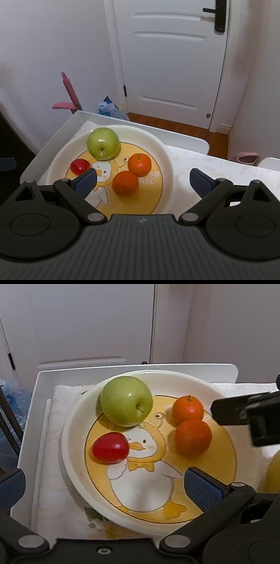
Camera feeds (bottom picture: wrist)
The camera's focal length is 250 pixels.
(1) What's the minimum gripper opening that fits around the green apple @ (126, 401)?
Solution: 0.055 m
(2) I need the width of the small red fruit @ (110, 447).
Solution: 0.036 m
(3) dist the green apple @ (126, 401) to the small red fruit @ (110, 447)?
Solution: 0.048 m
